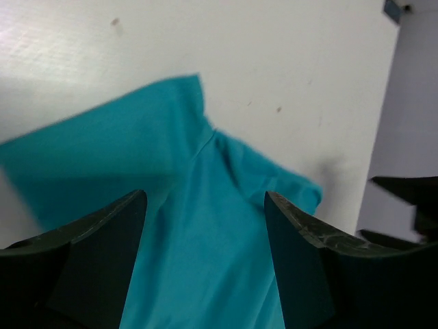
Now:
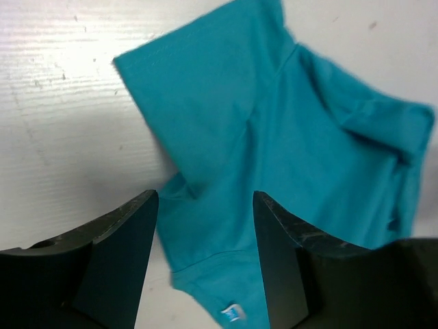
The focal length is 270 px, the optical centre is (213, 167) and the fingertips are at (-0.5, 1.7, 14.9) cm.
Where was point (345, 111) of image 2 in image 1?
[253, 186]
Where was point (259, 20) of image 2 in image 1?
[178, 107]
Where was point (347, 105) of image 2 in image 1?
[254, 181]
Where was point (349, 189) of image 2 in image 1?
[251, 257]
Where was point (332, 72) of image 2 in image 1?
[243, 154]
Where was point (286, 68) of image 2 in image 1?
[202, 154]
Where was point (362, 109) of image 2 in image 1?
[267, 185]
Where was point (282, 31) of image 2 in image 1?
[202, 119]
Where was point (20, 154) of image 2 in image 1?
out of view
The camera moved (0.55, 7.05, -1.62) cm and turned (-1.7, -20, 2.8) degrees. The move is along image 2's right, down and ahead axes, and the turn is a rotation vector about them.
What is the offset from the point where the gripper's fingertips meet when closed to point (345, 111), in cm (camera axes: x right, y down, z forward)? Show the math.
In image 1: (253, 186)
Lens distortion: small
With the camera's turn undone = (253, 186) rotated by (1.7, 20, -2.8) degrees = (360, 175)
Parallax in y = 175 - 111 = 64 px
Pixels from centre = 175 - 167 = 8 px
Depth = (focal length · move down - pixels from centre · move ahead) / parallax = (270 · 7.05 - 8 · (-1.62)) / 64 = (1903.5 - (-12.96)) / 64 = 1916.46 / 64 = 29.9 cm
Right of the camera = (x - centre x) · depth / focal length = (345 - 213) · 29.9 / 270 = 14.6 cm
Down from the camera = (y - centre y) · depth / focal length = (111 - 167) · 29.9 / 270 = -6.2 cm
Offset = (right, down, depth) - fingertips = (14.6, -6.2, 29.9) - (-0.5, 1.7, 14.9) = (15.1, -7.9, 15.0) cm
Would the fingertips close on that exact spot? no
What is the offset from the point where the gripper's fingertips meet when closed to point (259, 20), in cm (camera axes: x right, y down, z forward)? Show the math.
In image 1: (178, 107)
Lens distortion: small
With the camera's turn undone = (178, 107) rotated by (1.7, 20, -2.8) degrees = (270, 97)
Parallax in y = 97 - 20 = 77 px
Pixels from centre = 97 - 167 = -70 px
Depth = (focal length · move down - pixels from centre · move ahead) / parallax = (270 · 7.05 - (-70) · (-1.62)) / 77 = (1903.5 - 113.4) / 77 = 1790.1 / 77 = 23.2 cm
Right of the camera = (x - centre x) · depth / focal length = (259 - 213) · 23.2 / 270 = 4.0 cm
Down from the camera = (y - centre y) · depth / focal length = (20 - 167) · 23.2 / 270 = -12.6 cm
Offset = (right, down, depth) - fingertips = (4.0, -12.6, 23.2) - (-0.5, 1.7, 14.9) = (4.5, -14.3, 8.3) cm
Would the fingertips close on that exact spot? no
